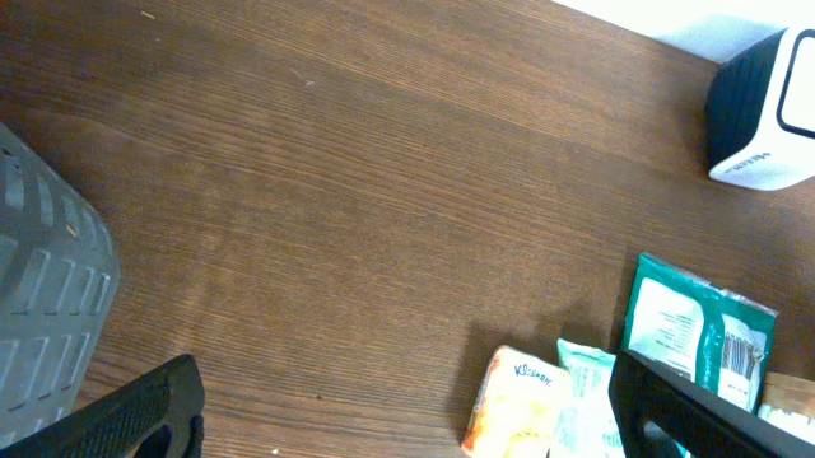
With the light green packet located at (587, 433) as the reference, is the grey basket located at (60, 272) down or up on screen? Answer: up
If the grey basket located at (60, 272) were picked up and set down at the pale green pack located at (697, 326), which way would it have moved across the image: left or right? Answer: right
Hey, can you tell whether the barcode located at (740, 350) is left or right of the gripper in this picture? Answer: right
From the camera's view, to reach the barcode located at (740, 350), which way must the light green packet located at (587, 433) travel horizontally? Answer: right
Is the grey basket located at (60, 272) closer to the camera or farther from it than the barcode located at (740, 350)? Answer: closer
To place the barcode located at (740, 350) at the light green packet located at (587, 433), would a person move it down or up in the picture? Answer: down
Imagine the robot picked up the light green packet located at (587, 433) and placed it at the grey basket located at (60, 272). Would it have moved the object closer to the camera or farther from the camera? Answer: closer
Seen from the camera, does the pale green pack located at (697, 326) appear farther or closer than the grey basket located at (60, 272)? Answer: farther
